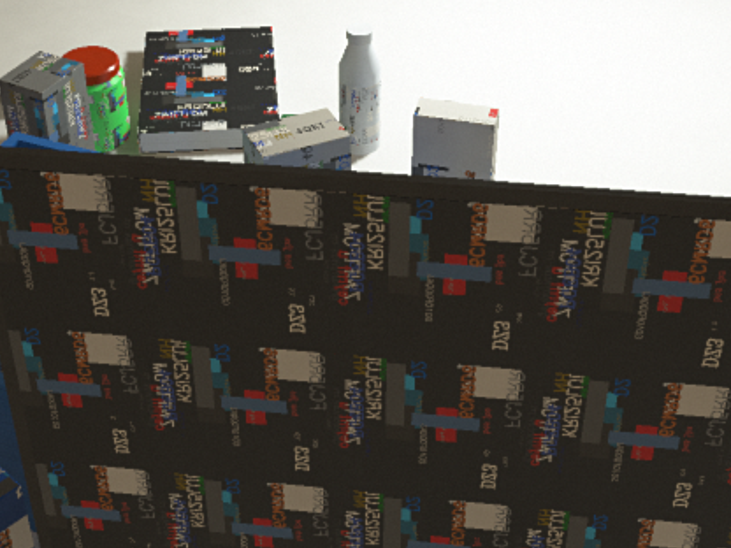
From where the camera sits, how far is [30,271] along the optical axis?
715mm

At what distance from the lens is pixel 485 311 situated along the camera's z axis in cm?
69.6

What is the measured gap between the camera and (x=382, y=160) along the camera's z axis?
152.2cm

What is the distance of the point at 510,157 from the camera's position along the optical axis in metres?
1.528

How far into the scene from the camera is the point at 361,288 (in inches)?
27.38

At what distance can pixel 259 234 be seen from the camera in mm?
680

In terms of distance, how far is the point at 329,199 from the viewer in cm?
66.0

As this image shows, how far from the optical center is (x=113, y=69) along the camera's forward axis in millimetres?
1476

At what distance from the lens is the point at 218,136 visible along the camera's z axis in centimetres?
152.7
